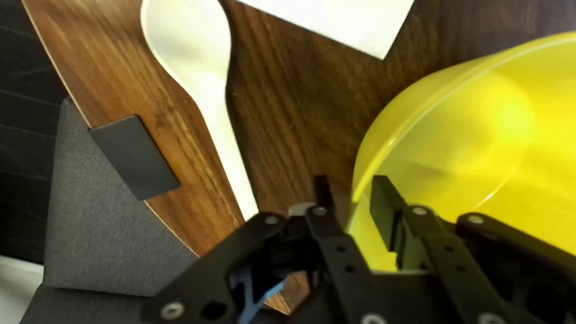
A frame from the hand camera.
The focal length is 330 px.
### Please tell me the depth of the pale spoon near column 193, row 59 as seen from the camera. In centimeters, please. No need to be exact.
16 centimeters

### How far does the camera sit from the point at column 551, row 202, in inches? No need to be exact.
8 inches

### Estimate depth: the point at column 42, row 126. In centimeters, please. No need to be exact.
120 centimeters

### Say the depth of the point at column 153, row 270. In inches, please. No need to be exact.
43 inches

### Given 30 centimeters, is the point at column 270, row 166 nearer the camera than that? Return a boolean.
true

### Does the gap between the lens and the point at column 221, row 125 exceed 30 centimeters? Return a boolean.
false

